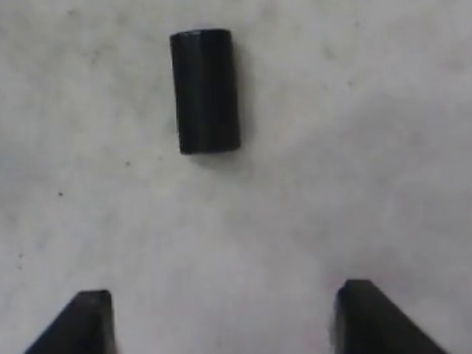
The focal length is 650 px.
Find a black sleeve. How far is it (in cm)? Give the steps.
Pixel: (206, 90)
Endpoints: (201, 30), (212, 153)
Span in the image = √((212 − 201)² + (153 − 30)²) = 123 px
True span ≈ 3.5 cm
Depth = focal length × true span / span in the image = 650 × 3.5 / 123 = 18.5 cm
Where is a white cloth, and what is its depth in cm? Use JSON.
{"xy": [455, 49], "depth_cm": 19.3}
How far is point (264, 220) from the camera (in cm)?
19.8
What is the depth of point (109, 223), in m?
0.202
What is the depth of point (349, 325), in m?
0.110
